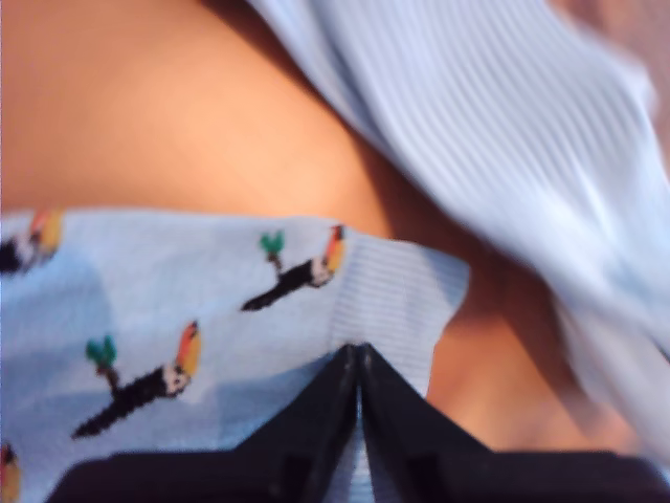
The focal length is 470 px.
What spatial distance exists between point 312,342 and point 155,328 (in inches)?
1.52

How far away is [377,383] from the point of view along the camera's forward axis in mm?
106

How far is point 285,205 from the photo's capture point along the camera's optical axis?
0.401 ft

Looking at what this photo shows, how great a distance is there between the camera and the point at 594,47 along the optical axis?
13.7 cm

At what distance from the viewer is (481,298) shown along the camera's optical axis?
14.7 centimetres

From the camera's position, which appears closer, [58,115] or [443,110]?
[58,115]

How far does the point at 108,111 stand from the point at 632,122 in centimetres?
13.8

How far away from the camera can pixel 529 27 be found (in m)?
0.13

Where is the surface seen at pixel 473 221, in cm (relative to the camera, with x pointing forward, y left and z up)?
(12.8, -3.5, 1.0)

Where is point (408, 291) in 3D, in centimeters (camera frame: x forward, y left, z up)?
(13.4, -1.9, -1.0)

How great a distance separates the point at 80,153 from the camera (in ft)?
0.34

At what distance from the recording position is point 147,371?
111mm

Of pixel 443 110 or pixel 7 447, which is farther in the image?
pixel 443 110

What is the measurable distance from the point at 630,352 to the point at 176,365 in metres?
0.13

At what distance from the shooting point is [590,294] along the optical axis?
0.435ft

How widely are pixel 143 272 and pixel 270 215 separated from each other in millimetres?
33

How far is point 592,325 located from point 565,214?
3.5 cm

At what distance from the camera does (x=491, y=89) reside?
12.8 cm

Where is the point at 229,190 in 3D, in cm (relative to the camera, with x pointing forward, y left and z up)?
(11.7, 2.8, 1.7)

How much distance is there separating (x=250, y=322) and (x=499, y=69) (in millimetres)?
94
